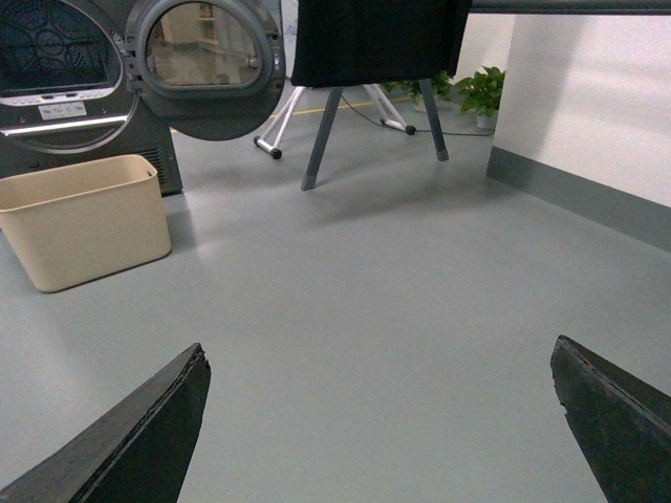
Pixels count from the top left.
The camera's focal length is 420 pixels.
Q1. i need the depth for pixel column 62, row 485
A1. 0.06 metres.

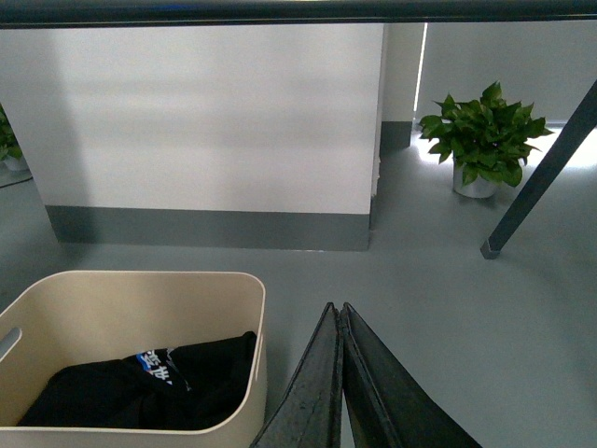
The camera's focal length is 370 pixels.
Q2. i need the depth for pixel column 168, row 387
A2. 0.57 metres.

